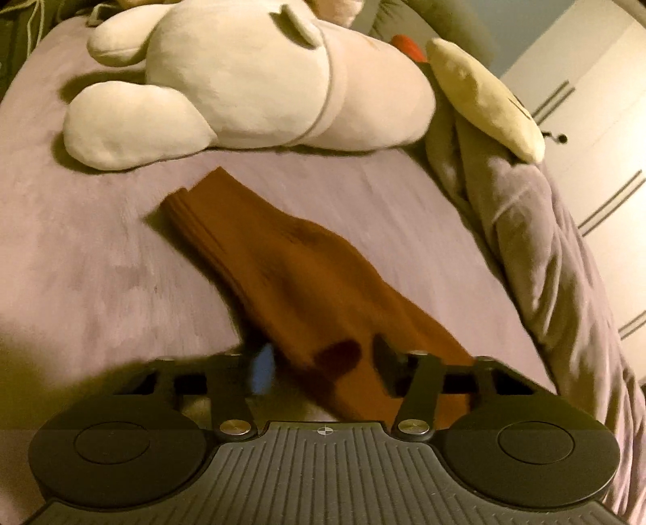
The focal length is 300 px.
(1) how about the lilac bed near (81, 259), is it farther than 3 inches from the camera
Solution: yes
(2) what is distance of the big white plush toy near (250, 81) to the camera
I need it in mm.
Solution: 166 millimetres
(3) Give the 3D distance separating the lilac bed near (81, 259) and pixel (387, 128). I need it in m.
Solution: 0.297 metres
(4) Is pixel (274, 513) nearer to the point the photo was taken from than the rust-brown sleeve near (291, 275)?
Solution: yes
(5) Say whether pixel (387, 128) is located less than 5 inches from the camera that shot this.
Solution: no
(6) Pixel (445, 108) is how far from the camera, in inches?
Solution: 17.4 inches
